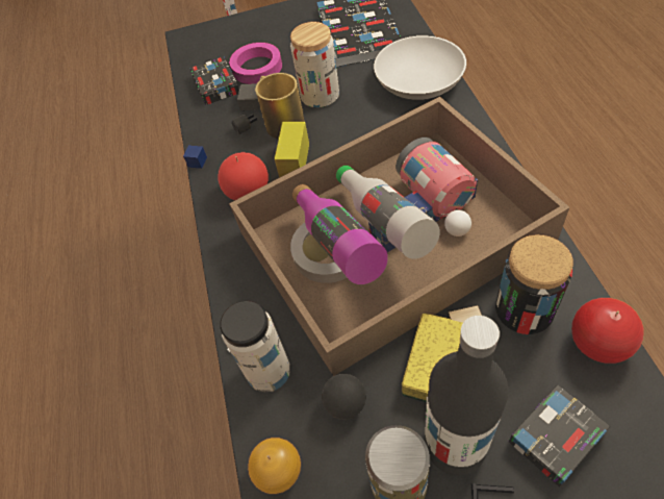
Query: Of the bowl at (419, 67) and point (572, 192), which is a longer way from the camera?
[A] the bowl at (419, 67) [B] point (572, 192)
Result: B
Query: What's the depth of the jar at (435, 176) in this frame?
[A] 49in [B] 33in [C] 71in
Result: B
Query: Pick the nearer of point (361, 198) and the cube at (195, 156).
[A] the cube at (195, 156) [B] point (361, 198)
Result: B
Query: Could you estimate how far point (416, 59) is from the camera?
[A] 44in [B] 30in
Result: A
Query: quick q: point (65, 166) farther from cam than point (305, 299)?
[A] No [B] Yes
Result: B
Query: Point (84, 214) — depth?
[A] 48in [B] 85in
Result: B
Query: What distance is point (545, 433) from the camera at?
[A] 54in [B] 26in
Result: B
